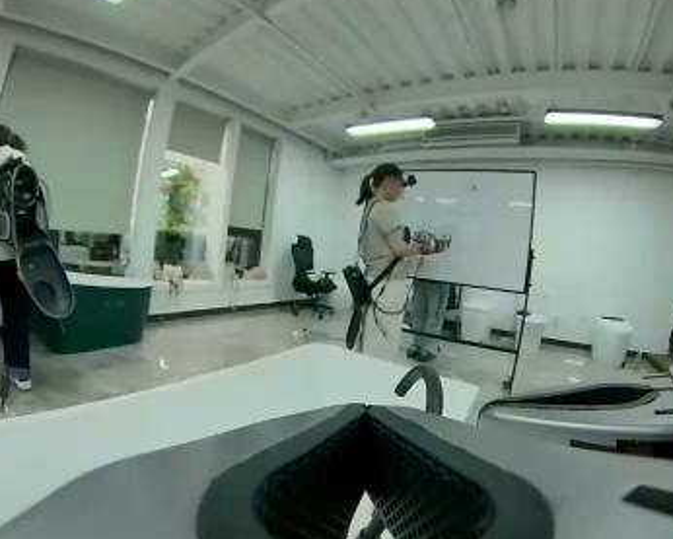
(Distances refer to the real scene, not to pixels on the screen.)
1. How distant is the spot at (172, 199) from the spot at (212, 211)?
0.54 meters
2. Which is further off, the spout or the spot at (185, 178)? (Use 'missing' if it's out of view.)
The spot at (185, 178)
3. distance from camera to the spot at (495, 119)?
2.91 meters
